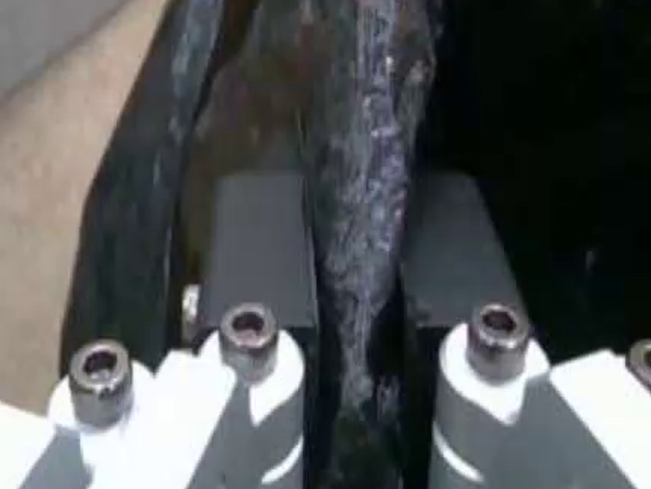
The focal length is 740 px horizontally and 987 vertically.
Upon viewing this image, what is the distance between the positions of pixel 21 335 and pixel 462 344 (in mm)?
453

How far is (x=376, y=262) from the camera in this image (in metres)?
0.105

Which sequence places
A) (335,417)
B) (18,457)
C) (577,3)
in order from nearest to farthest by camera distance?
(18,457), (335,417), (577,3)

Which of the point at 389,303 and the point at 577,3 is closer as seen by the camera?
the point at 389,303

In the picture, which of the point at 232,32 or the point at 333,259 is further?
the point at 232,32

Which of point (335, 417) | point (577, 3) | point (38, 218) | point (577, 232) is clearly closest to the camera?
point (335, 417)

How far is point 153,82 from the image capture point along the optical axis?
0.151 metres

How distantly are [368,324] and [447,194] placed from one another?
28 mm

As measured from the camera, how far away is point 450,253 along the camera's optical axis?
112 millimetres

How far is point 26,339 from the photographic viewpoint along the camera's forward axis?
1.615 ft

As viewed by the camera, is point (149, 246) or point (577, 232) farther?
point (577, 232)

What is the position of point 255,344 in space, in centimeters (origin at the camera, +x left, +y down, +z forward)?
(0.9, 0.9, 9.3)

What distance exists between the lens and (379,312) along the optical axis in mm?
105

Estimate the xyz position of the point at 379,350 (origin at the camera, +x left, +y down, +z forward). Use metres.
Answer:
(-0.007, 0.011, 0.105)

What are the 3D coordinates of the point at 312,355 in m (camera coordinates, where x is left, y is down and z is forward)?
(0.002, 0.011, 0.100)

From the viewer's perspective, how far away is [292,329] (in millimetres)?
98

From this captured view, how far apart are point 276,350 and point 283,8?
5.4 cm

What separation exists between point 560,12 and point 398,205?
10.1 cm

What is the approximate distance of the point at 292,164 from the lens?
124 mm

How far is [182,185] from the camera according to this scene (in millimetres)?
139

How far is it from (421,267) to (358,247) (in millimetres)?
10

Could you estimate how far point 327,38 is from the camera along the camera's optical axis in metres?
0.114

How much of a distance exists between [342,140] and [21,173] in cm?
50.9
